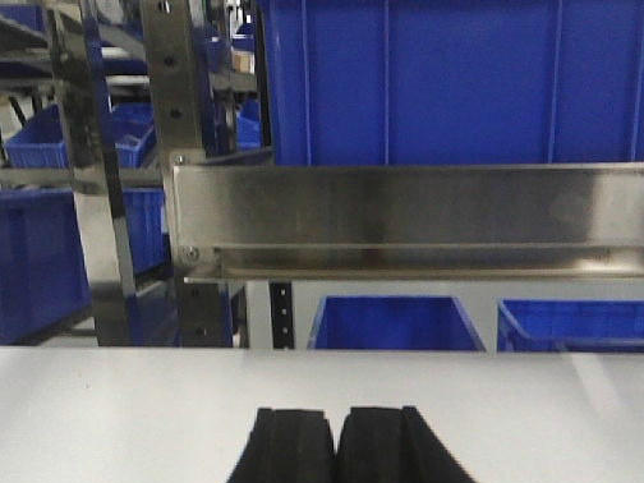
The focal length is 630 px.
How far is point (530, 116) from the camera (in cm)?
52.4
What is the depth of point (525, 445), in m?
0.461
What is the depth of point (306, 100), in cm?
52.6
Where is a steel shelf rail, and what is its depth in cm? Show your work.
Pixel: (465, 217)
Edge pixels: (455, 166), (455, 277)
Apparent span = 277 - 166 = 111 px
True span: about 10.2 cm
Depth = focal length * true span / apparent span = 630 * 10.2 / 111 = 57.9 cm
